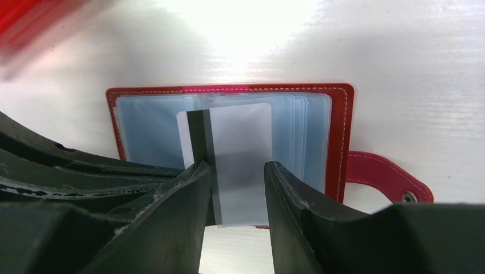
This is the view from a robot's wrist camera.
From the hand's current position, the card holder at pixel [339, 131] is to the right.
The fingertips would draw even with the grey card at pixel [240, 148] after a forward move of 13 millimeters.
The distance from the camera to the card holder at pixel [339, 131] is 147 millimeters.
